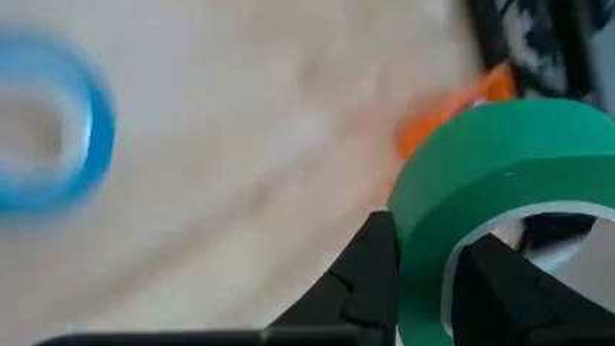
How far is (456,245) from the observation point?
0.086 meters

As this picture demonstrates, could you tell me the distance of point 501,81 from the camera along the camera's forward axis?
0.436 meters

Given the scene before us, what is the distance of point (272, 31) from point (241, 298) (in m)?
0.163

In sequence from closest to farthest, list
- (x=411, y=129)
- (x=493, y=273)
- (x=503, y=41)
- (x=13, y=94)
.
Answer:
(x=493, y=273)
(x=13, y=94)
(x=411, y=129)
(x=503, y=41)

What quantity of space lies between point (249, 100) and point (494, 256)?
0.741 ft

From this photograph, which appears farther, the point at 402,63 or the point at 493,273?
the point at 402,63

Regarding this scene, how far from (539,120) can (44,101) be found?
0.179m

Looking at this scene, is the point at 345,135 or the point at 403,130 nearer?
the point at 345,135

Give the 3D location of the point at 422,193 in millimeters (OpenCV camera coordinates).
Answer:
(22, 4, 88)

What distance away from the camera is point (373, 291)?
0.227ft

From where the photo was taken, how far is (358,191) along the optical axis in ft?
1.148

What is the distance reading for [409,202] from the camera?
9.1 cm

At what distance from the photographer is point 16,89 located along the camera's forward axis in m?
0.185

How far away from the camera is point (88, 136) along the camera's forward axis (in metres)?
0.197

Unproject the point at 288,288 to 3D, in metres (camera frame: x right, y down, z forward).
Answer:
(-0.010, 0.070, 0.295)

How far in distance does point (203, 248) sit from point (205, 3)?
0.135 m

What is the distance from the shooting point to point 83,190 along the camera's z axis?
196mm

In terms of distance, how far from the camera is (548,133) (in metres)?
0.082

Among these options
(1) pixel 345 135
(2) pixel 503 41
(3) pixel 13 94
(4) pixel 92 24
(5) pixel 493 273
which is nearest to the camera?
(5) pixel 493 273

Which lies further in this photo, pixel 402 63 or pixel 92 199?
pixel 402 63

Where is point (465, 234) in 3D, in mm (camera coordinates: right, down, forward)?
(29, 11, 85)

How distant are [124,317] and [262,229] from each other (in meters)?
0.086

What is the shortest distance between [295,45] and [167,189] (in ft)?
0.432
